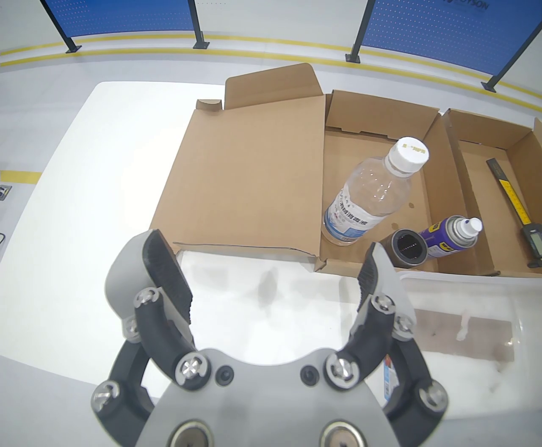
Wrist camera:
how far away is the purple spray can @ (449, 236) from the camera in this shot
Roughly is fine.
Around 0.24 m
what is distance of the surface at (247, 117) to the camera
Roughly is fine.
Around 0.39 m
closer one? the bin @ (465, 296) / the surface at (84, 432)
The surface at (84, 432)
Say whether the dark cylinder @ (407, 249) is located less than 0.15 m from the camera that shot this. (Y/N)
N
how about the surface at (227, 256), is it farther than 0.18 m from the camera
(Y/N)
Y
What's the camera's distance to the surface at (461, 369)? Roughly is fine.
Around 0.26 m
